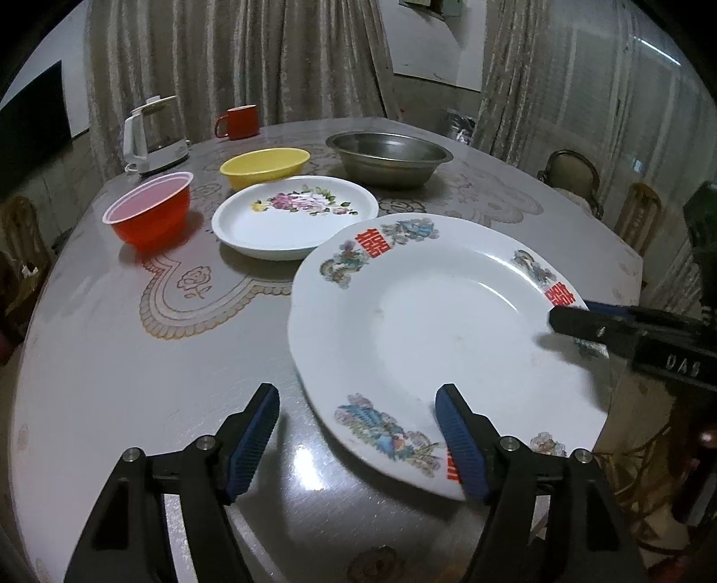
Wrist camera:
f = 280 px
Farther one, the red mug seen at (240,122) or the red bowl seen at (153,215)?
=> The red mug.
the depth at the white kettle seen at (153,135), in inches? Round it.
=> 42in.
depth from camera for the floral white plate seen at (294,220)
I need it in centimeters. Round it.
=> 25cm.
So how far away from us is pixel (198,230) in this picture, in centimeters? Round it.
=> 26cm.
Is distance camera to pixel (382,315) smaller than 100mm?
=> No.
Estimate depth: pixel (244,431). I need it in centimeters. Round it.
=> 8cm.
